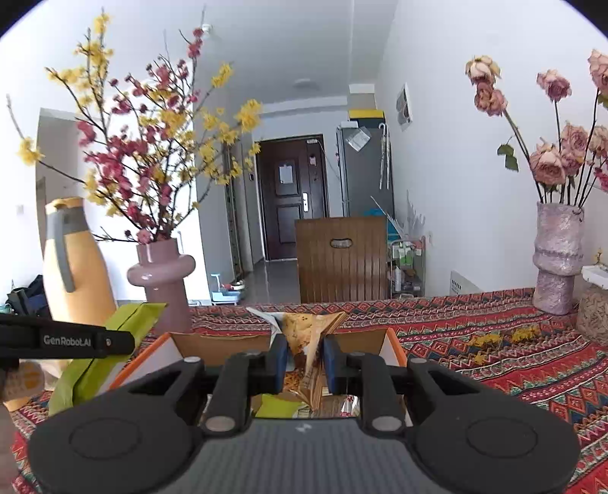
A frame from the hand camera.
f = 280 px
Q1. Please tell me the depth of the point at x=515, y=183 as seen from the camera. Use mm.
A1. ~741 mm

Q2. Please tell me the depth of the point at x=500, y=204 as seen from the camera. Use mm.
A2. ~868 mm

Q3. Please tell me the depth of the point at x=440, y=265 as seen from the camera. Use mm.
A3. ~1614 mm

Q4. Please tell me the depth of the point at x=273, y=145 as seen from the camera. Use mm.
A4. ~4420 mm

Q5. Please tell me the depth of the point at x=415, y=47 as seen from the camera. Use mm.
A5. ~1323 mm

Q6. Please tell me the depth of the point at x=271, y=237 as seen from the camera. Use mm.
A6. ~4876 mm

